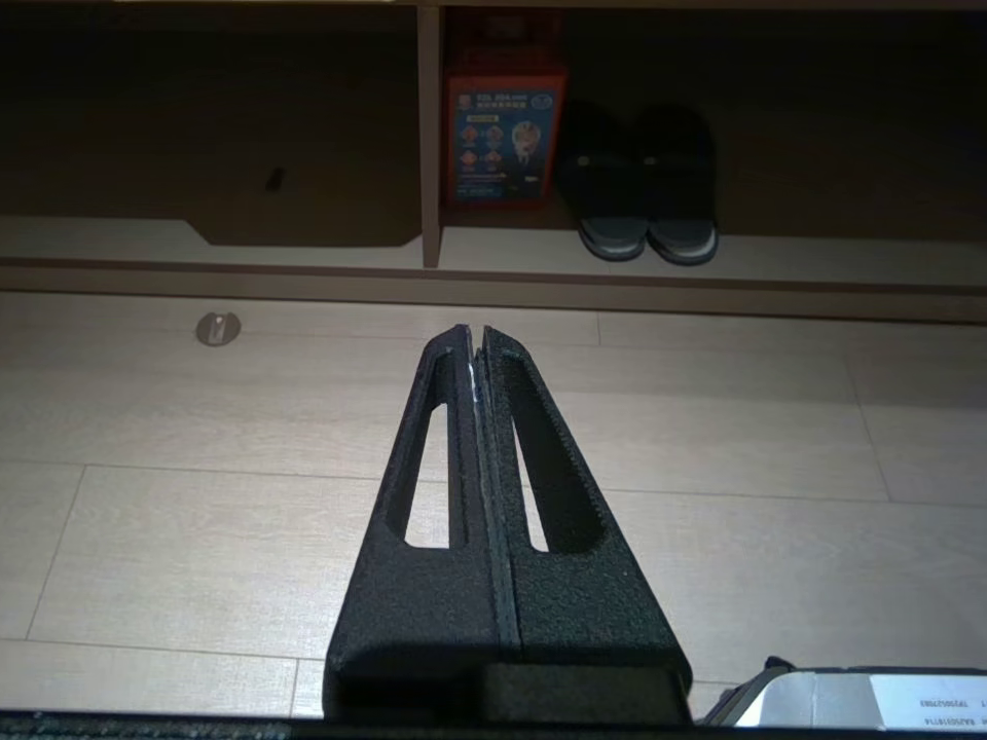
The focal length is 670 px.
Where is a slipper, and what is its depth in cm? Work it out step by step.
Location: (671, 132)
Opposite edges: (649, 190), (715, 179)
Span in pixels = sqrt((715 - 649)**2 + (190 - 179)**2) = 67 px
Physical span ~ 8.9 cm
Depth = focal length * physical span / span in pixels = 670 * 8.9 / 67 = 89.0 cm
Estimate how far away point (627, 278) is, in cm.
82.5
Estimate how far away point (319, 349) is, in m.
0.865
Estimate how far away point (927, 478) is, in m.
0.754
